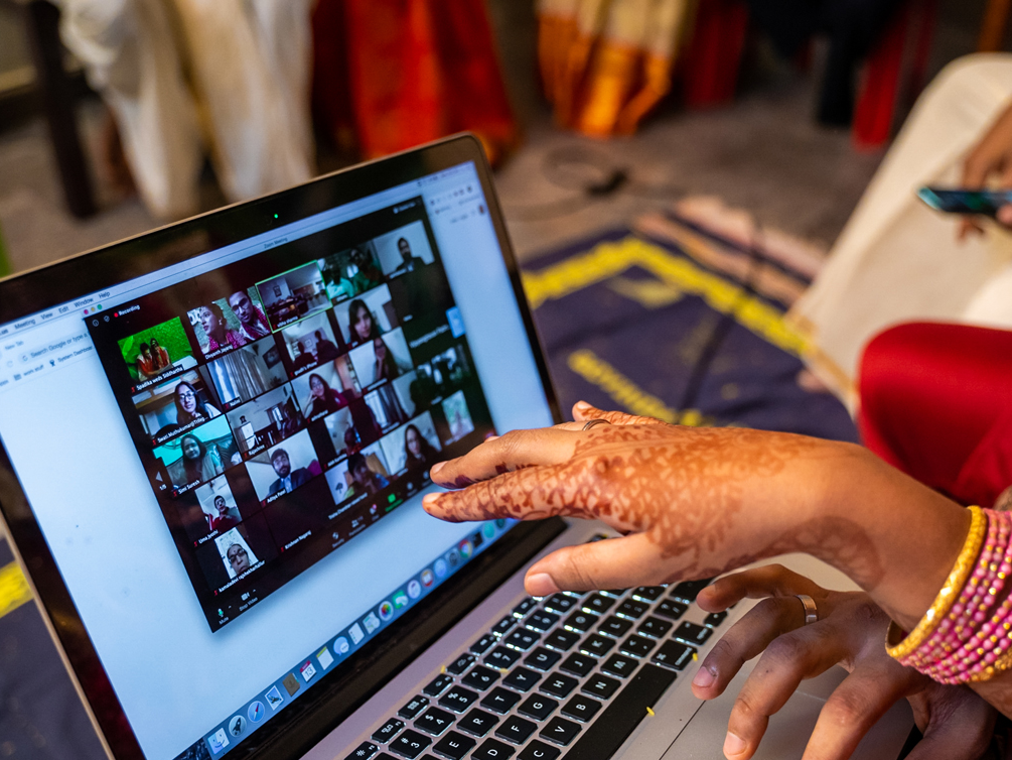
Q: From the camera, how far is the keyboard key at (613,726), in m?
A: approx. 0.539 metres
Q: I'm trying to tell which is farther from the camera, the pink and gold bangle at (944,593) or the laptop screen at (261,449).
A: the laptop screen
Q: In three-dimensional space, how far apart are the pink and gold bangle at (944,593) and the keyboard key at (613,726), in m?
A: approx. 0.162 metres
